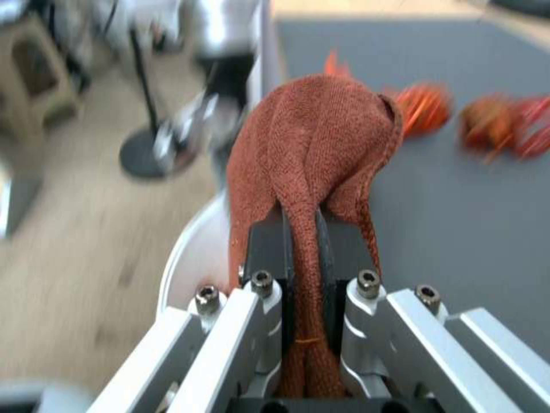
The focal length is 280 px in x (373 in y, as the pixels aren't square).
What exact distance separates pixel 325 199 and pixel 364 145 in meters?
0.028

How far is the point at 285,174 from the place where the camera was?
5.11 inches

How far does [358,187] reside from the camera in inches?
5.10

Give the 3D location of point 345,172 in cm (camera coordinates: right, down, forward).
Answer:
(3.3, -1.2, 13.2)

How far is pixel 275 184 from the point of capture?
13.1 cm

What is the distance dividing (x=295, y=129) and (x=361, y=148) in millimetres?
33

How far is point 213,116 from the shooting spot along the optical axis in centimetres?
27.8

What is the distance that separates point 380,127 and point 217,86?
0.198 m

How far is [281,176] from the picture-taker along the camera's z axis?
0.130m

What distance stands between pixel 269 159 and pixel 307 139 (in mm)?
21

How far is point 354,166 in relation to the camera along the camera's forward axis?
0.134m

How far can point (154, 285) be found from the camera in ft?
3.193

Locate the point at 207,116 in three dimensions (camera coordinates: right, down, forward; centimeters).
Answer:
(-6.8, -6.8, 27.8)

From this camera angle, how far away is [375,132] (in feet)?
0.434

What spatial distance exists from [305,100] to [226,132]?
0.509 feet

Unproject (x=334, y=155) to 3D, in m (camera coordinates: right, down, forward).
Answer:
(0.028, -0.019, 0.133)

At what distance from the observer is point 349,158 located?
13.3cm
